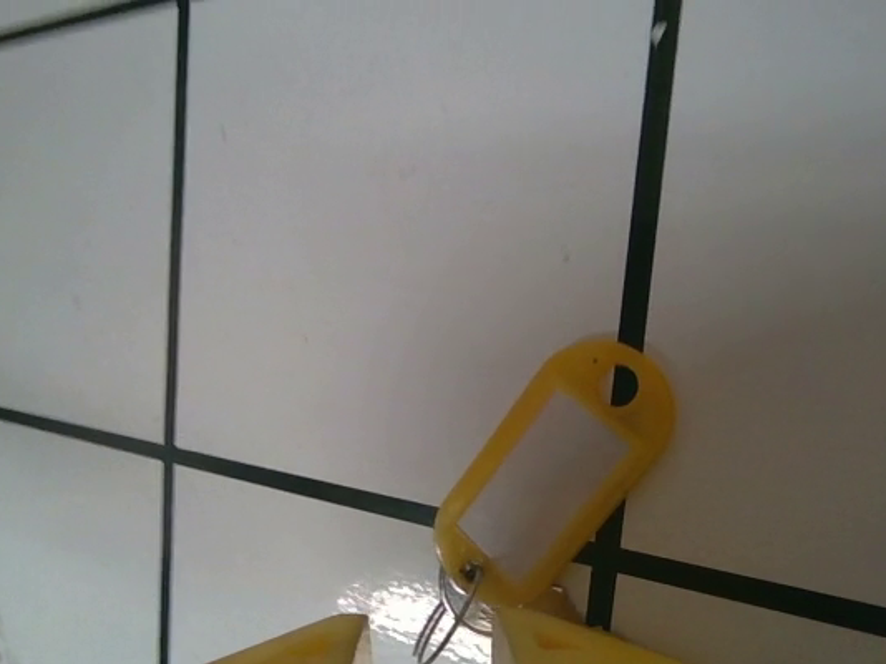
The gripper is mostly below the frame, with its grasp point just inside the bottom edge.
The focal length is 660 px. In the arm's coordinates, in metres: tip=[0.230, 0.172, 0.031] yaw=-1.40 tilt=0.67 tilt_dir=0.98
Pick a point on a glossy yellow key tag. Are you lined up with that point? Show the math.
Glossy yellow key tag: pixel (566, 455)
Going straight down, the gripper lands at: (488, 606)
Gap right in the picture ≈ 0.014 m
Gap up in the picture ≈ 0.026 m
Picture right, in the arm's axes = (cos(yaw), sin(yaw)) = (cos(-1.40), sin(-1.40)) = (0.170, -0.985)
Picture up, in the arm's axes = (-sin(yaw), cos(yaw)) = (0.985, 0.170)
Move = gap right · picture right + gap up · picture up = 0.014 · (0.170, -0.985) + 0.026 · (0.985, 0.170) = (0.028, -0.009) m
Target = tip + move = (0.230, 0.172) + (0.028, -0.009) = (0.258, 0.163) m
Length of the move = √(0.028² + (-0.009)²) = 0.029 m
Lined up (within 0.02 m)? 0.029 ≥ 0.02, so no
